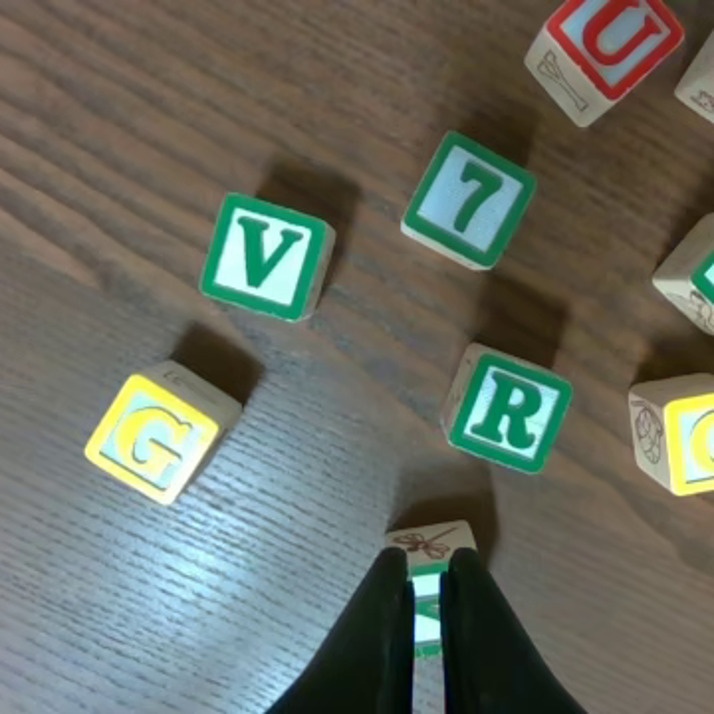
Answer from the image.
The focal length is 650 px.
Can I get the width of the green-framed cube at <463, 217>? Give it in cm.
2.9

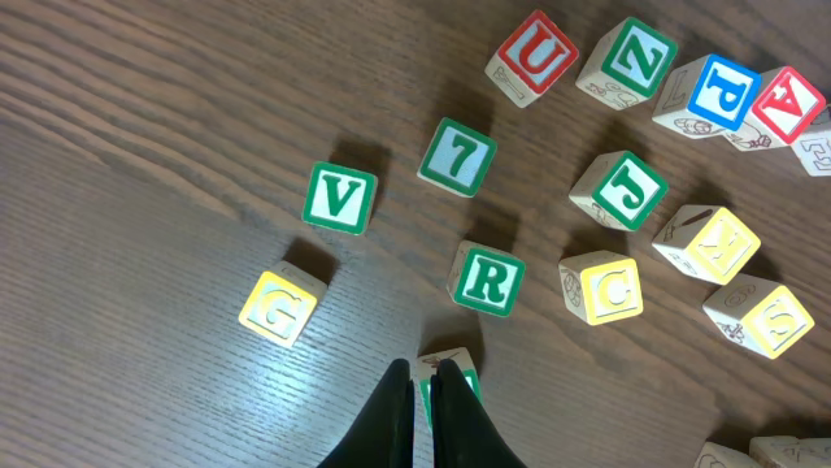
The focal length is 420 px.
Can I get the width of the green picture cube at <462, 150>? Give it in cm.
2.9

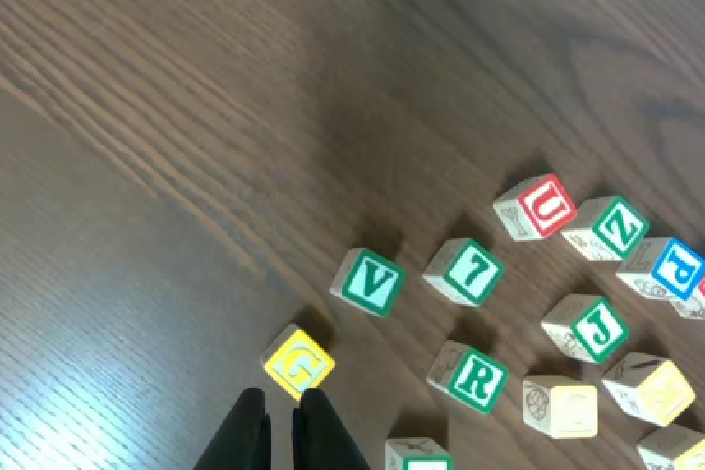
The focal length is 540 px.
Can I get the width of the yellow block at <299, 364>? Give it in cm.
3.0

